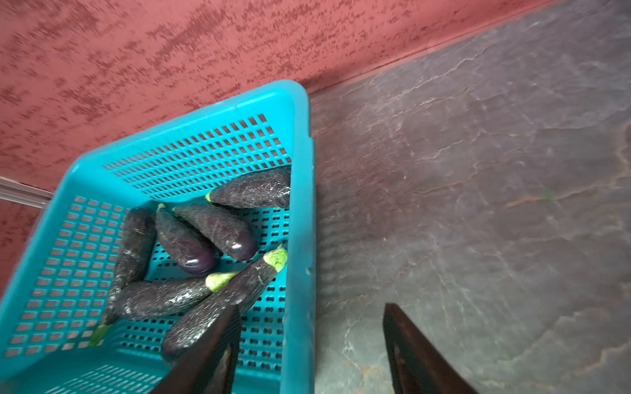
Operator: 27 centimeters forward along the gripper axis — would that still leave it short of the teal basket located at 246,134? Answer yes or no.
Robot: no
Operator: How far apart sideways are the gripper tips and the teal basket located at 246,134, and in what direction, in centimetres? Tell me briefly.
Robot: Just about 6.7 centimeters left.
Operator: What is the up/down distance the TCP must travel in the tool frame to align with the teal basket located at 246,134, in centimetres? Tell me briefly.
Robot: Estimate: 3.8 centimeters up.
